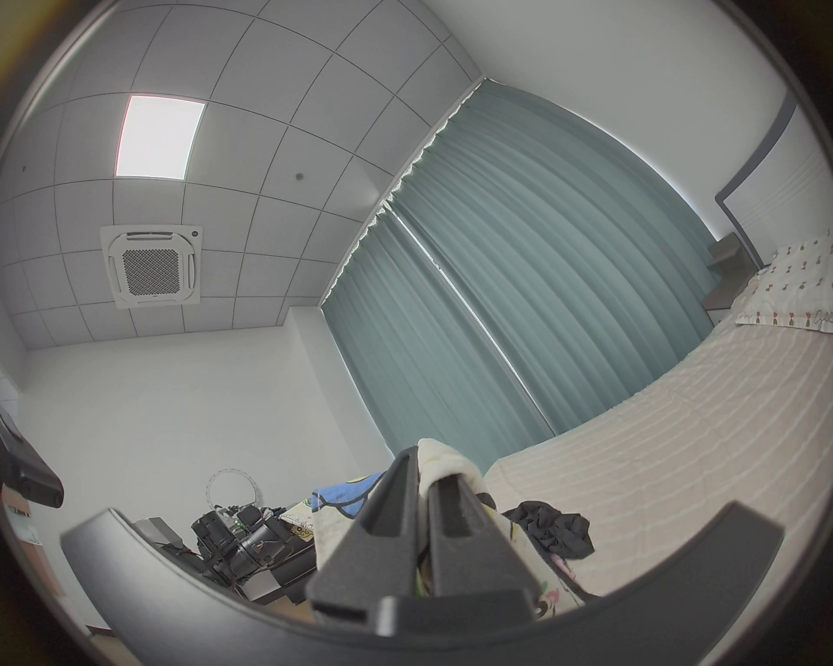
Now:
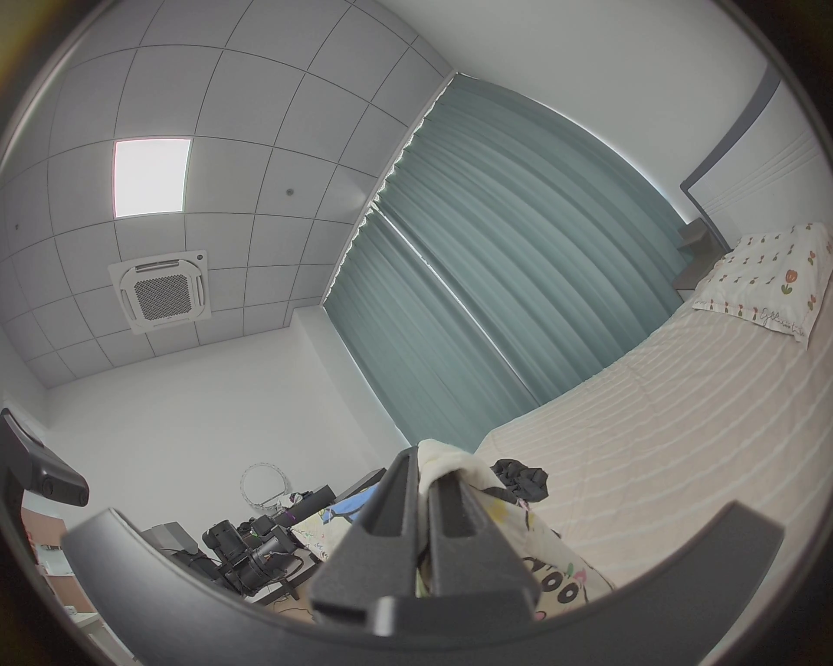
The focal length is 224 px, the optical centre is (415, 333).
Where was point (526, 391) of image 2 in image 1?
[539, 417]
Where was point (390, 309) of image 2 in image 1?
[393, 315]
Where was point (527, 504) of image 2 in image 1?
[565, 562]
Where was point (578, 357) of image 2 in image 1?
[601, 381]
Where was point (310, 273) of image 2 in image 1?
[311, 270]
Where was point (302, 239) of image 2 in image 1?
[306, 231]
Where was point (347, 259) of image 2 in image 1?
[352, 260]
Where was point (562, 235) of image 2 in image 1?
[590, 245]
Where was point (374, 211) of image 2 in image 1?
[386, 210]
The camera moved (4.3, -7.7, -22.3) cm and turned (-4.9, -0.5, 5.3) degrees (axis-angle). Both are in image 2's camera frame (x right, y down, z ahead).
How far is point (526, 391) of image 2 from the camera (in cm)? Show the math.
Match in image 1: (539, 417)
Lens distortion: too large to triangulate
Depth by eye ≈ 165.0 cm
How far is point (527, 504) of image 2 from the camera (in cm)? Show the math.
Match in image 1: (565, 562)
Lens distortion: too large to triangulate
Depth by eye ≈ 59.3 cm
